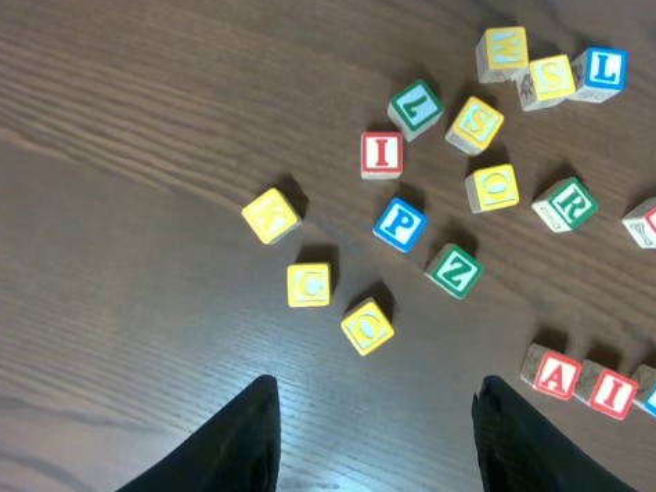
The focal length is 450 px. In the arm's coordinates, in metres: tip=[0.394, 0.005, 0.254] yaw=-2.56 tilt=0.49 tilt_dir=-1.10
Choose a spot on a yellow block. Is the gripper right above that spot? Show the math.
Yellow block: at (366, 325)
Spot straight below the gripper: (353, 297)
Gap right in the image: about 0.010 m
Gap up in the image: about -0.018 m
Image right, in the arm's axes = (cos(yaw), sin(yaw)) = (cos(-2.56), sin(-2.56)) = (-0.836, -0.549)
Image up, in the arm's axes = (-sin(yaw), cos(yaw)) = (0.549, -0.836)
Move = gap right * image right + gap up * image up = 0.010 * (-0.836, -0.549) + (-0.018) * (0.549, -0.836) = (-0.018, 0.010) m
New position = tip + move = (0.394, 0.005) + (-0.018, 0.010) = (0.376, 0.015) m
Distance to move = sqrt((-0.018)^2 + 0.010^2) = 0.021 m
Lined up (within 0.02 m)? 0.021 >= 0.02, so no
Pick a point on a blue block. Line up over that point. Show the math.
Blue block: at (400, 227)
Spot straight below the gripper: (353, 297)
Gap right in the image: about 0.034 m
Gap up in the image: about 0.053 m
Image right, in the arm's axes = (cos(yaw), sin(yaw)) = (cos(-2.56), sin(-2.56)) = (-0.836, -0.549)
Image up, in the arm's axes = (-sin(yaw), cos(yaw)) = (0.549, -0.836)
Move = gap right * image right + gap up * image up = 0.034 * (-0.836, -0.549) + 0.053 * (0.549, -0.836) = (0.001, -0.063) m
New position = tip + move = (0.394, 0.005) + (0.001, -0.063) = (0.395, -0.058) m
Distance to move = sqrt(0.001^2 + (-0.063)^2) = 0.063 m
Already lined up (within 0.02 m)? 0.063 >= 0.02, so no
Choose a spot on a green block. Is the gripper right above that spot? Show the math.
Green block: at (456, 270)
Spot straight below the gripper: (353, 297)
Gap right in the image: about 0.075 m
Gap up in the image: about 0.023 m
Image right, in the arm's axes = (cos(yaw), sin(yaw)) = (cos(-2.56), sin(-2.56)) = (-0.836, -0.549)
Image up, in the arm's axes = (-sin(yaw), cos(yaw)) = (0.549, -0.836)
Move = gap right * image right + gap up * image up = 0.075 * (-0.836, -0.549) + 0.023 * (0.549, -0.836) = (-0.050, -0.060) m
New position = tip + move = (0.394, 0.005) + (-0.050, -0.060) = (0.344, -0.055) m
Distance to move = sqrt((-0.050)^2 + (-0.060)^2) = 0.078 m
Lined up (within 0.02 m)? 0.078 >= 0.02, so no
